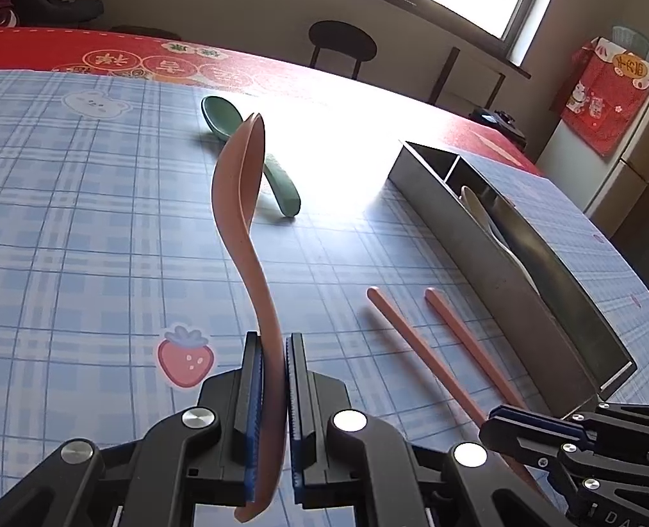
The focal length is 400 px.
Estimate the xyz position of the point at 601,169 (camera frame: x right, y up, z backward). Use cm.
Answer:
(135.8, 42.0, -152.5)

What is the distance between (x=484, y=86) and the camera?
1.618 metres

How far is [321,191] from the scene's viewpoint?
0.305m

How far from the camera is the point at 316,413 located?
86 mm

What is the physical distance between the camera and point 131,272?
0.177 meters

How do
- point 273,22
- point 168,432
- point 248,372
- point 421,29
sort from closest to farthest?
1. point 168,432
2. point 248,372
3. point 273,22
4. point 421,29

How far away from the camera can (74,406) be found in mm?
120

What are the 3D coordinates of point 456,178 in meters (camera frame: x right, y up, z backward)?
(0.143, 0.088, -0.401)

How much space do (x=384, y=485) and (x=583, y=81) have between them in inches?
87.02

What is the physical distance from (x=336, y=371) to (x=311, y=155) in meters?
0.220

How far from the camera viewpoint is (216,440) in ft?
0.248

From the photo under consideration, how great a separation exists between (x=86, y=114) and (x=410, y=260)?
283 millimetres

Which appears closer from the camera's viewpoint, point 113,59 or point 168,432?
point 168,432

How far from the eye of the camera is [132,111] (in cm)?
29.4

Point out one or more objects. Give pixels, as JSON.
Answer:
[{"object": "pink plastic spoon", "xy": [240, 187]}]

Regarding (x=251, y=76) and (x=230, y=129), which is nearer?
(x=230, y=129)

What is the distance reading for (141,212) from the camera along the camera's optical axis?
0.691 feet

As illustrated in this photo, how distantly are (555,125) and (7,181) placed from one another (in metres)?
2.439
